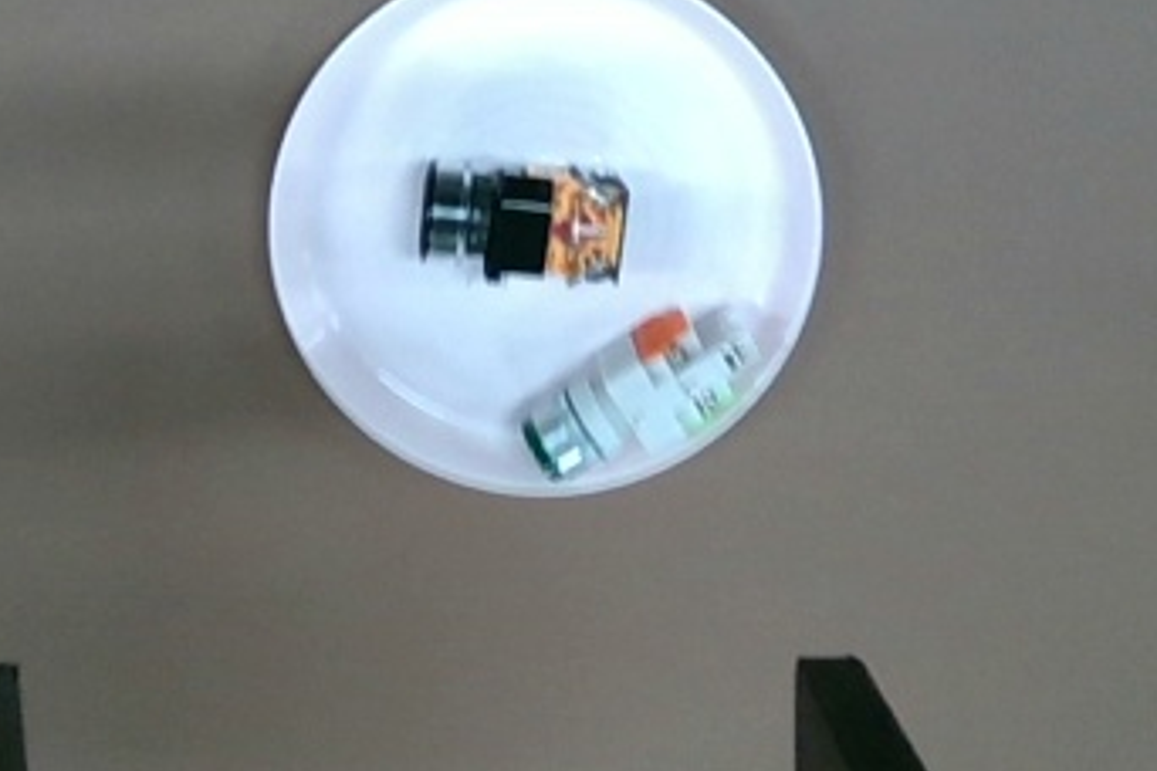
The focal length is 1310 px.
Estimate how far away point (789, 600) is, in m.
0.480
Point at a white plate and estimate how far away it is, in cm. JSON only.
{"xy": [529, 59], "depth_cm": 43.7}
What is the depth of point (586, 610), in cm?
48.1
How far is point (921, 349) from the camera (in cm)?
46.1
